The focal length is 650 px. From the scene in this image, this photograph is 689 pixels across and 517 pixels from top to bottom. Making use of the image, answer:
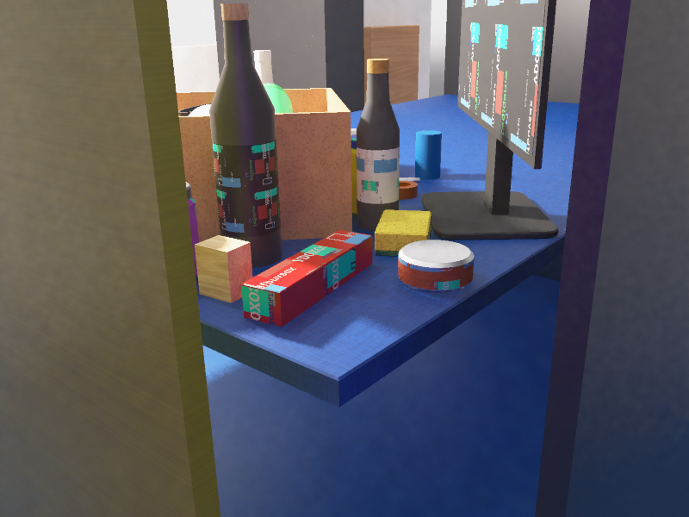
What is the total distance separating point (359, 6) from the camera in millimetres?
2162

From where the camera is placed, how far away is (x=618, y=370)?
45.6 cm

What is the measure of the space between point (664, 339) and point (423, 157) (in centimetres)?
69.5

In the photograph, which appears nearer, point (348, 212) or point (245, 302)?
point (245, 302)

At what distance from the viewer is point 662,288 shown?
508 millimetres

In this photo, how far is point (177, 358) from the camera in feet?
1.298

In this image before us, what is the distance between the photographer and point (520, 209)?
3.197 feet

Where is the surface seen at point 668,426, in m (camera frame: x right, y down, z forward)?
(0.333, 0.173, 0.668)

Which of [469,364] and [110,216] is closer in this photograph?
[110,216]

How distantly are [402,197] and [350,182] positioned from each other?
219 mm

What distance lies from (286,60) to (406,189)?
1.294m

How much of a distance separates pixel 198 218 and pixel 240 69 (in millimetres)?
224

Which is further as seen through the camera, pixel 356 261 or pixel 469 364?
pixel 469 364

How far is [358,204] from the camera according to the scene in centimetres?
92.8

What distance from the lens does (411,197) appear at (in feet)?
3.541

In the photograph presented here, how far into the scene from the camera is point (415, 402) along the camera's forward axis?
165.0cm

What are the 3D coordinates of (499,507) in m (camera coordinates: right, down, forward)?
(0.309, 0.496, 1.295)
